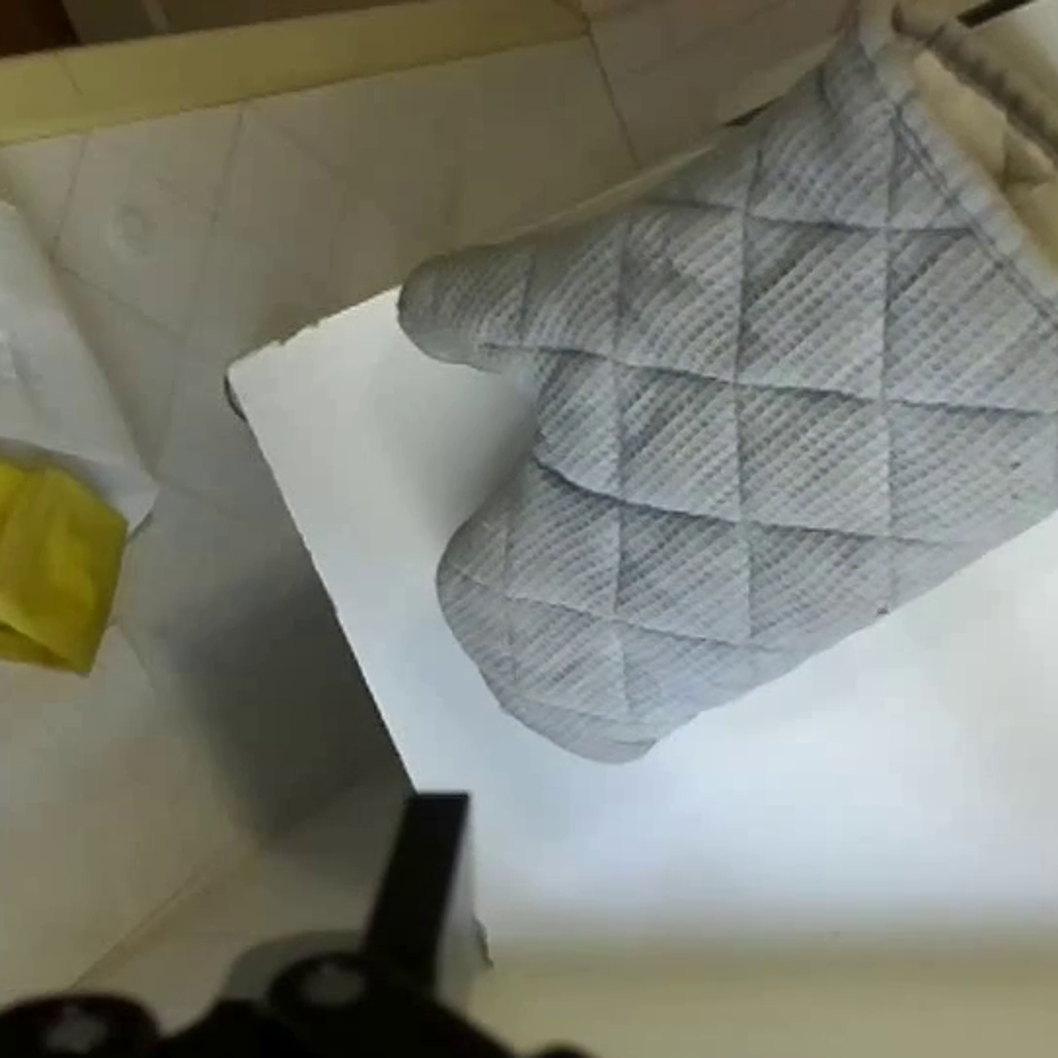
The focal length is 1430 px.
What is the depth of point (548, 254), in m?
0.481
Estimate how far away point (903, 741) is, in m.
0.540
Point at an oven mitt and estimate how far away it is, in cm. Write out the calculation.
Position in the image: (780, 414)
Edge pixels: (643, 196), (886, 613)
Apparent size = √((886 − 643)² + (613 − 196)²) = 483 px
Real size ≈ 15.4 cm
Depth = focal length × real size / apparent size = 1430 × 15.4 / 483 = 45.6 cm
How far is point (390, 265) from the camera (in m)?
1.202
